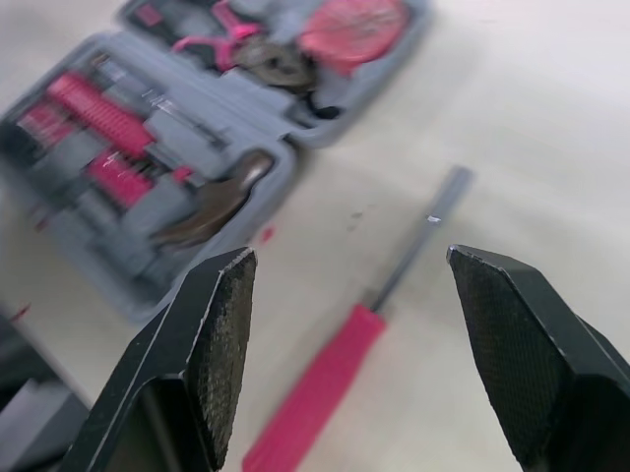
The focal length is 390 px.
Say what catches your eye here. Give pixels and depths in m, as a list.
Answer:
- screwdriver [331,399]: 0.176 m

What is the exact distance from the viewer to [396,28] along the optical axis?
22.3 centimetres

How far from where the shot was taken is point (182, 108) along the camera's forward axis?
0.24 m

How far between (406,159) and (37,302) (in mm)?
231

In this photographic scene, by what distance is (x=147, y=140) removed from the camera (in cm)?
23.3

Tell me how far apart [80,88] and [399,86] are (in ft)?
0.70

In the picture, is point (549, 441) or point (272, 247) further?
point (272, 247)

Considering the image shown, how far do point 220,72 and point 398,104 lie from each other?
114 mm

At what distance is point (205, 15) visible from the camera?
0.26 m

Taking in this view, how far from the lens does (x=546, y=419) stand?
62 mm

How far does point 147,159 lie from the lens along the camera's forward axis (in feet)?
0.76

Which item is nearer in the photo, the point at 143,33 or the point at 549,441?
the point at 549,441

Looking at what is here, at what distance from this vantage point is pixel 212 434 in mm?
65

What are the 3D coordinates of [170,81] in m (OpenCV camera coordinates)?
(-0.093, -0.101, 0.247)

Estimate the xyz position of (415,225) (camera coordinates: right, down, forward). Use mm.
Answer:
(52, -6, 199)

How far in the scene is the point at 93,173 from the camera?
0.23 meters

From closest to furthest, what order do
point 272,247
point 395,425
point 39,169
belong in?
point 395,425
point 272,247
point 39,169

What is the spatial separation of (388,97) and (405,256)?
0.322 feet
